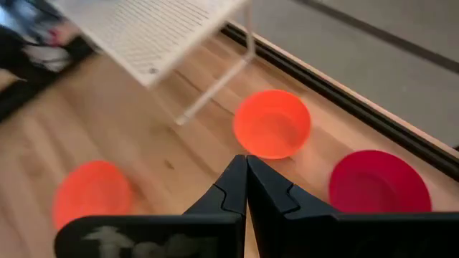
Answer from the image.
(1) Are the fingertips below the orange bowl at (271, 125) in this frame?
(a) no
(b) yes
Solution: (b)
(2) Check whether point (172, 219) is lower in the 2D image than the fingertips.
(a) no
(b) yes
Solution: (b)
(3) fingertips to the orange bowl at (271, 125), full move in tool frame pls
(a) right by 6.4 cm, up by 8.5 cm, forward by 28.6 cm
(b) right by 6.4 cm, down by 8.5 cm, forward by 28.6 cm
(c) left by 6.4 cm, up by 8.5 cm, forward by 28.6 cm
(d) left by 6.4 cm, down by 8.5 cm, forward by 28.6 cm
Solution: (b)
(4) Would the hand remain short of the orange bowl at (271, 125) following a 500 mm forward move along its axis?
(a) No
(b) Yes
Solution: (a)
